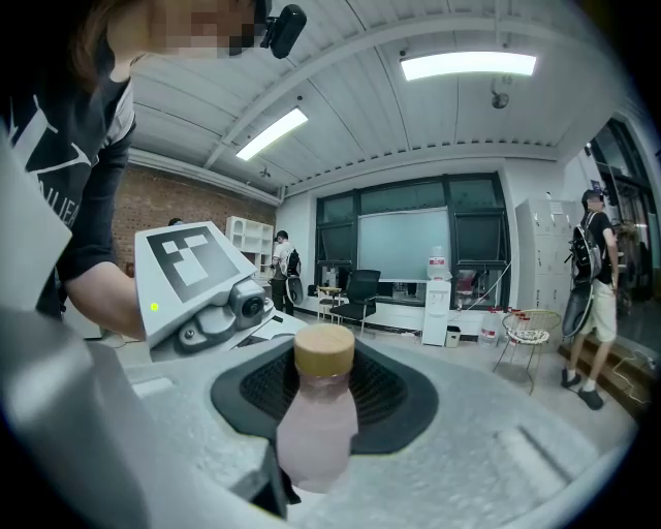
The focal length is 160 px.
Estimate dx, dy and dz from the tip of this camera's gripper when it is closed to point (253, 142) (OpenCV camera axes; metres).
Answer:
(-0.915, -1.519, 1.436)

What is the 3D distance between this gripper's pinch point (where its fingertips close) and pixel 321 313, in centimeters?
300.8

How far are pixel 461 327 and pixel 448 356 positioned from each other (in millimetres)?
627

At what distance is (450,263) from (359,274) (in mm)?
1474

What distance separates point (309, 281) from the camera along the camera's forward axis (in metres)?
3.257

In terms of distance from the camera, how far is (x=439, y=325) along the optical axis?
5.383ft

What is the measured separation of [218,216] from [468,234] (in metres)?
4.405

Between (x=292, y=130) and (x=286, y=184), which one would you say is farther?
(x=286, y=184)

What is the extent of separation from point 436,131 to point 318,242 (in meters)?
2.914

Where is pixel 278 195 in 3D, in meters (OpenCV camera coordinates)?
(-1.212, -1.577, 3.528)

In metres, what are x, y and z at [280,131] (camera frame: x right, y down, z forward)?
(-0.542, -1.462, 1.429)

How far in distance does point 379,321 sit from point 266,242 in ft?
9.163

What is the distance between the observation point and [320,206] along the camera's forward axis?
11.440 ft

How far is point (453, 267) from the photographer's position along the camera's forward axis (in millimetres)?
2037

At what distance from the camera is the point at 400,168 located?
7.328 feet

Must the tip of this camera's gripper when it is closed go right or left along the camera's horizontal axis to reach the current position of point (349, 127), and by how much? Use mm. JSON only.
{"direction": "right", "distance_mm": 295}

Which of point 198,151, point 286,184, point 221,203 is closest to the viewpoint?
point 198,151

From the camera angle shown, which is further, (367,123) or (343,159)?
(343,159)

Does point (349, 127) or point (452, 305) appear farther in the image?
point (452, 305)

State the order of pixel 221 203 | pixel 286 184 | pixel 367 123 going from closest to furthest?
pixel 367 123, pixel 221 203, pixel 286 184

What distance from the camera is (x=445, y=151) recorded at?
1780mm

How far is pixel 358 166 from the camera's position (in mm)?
2563

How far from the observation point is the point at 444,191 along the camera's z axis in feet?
7.049

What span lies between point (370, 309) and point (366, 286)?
0.344 meters

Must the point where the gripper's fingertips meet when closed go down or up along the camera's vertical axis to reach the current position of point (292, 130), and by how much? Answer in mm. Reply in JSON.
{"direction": "up", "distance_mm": 1876}

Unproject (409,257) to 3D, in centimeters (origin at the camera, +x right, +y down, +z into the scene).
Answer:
(138.1, -5.2, 248.1)

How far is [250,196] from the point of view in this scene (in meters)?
3.112
